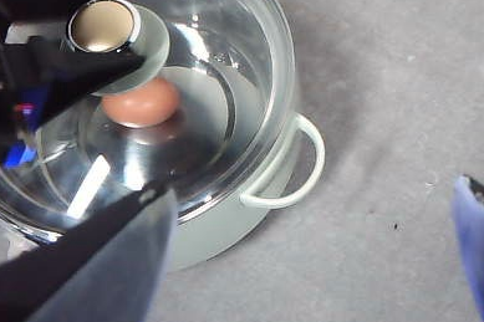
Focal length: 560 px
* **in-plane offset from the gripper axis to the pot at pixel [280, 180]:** left 0.026m, down 0.153m
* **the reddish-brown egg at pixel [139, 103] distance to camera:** 0.443m
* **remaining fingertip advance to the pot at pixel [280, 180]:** 0.254m
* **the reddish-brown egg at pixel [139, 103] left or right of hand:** left
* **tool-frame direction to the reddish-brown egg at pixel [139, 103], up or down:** down
